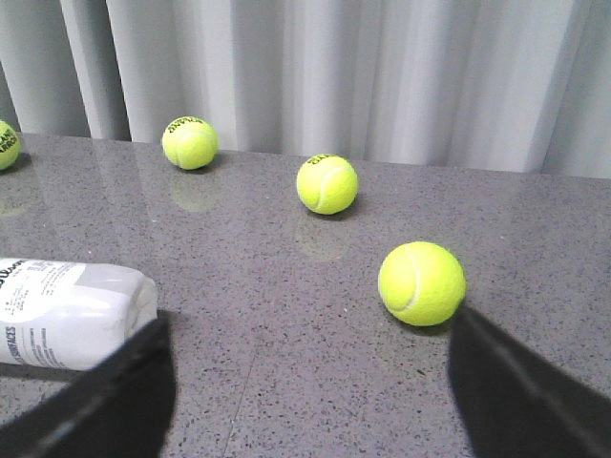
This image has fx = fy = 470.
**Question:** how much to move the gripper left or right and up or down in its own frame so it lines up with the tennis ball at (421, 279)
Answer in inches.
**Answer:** Right 3.3 in; down 3.8 in

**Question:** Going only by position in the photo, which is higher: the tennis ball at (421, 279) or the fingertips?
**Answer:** The tennis ball at (421, 279)

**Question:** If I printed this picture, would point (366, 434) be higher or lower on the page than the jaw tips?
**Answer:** Lower

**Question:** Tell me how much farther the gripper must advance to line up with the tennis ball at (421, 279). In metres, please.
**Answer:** Approximately 0.218 m

